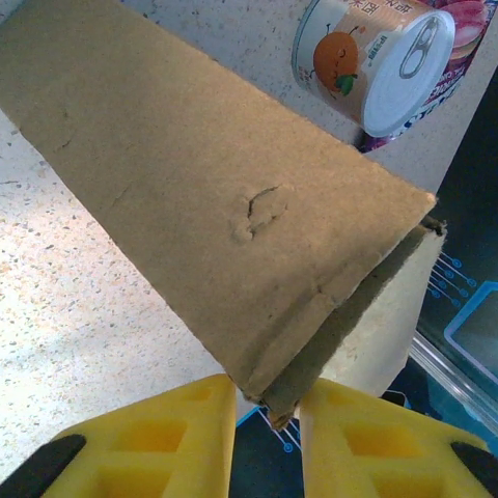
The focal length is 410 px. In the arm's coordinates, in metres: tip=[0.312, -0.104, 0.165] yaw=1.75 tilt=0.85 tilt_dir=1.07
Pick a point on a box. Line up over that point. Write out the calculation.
Box: pixel (189, 197)
Spot straight below the gripper: (12, 96)
Offset right in the image ≈ 0.012 m
Offset up in the image ≈ 0.025 m, ignoring height (the point only appears below the landing spot because of the viewpoint)
Image right, in the arm's axes = (cos(yaw), sin(yaw)) = (cos(1.75), sin(1.75)) = (-0.178, 0.984)
Image up, in the arm's axes = (-sin(yaw), cos(yaw)) = (-0.984, -0.178)
Move = offset right × image right + offset up × image up = 0.012 × (-0.178, 0.984) + 0.025 × (-0.984, -0.178) = (-0.027, 0.007) m
Goal = tip + move = (0.312, -0.104) + (-0.027, 0.007) = (0.285, -0.097) m
Distance to move = √((-0.027)² + 0.007²) = 0.028 m
Already lined up (within 0.02 m)? 0.028 ≥ 0.02, so no
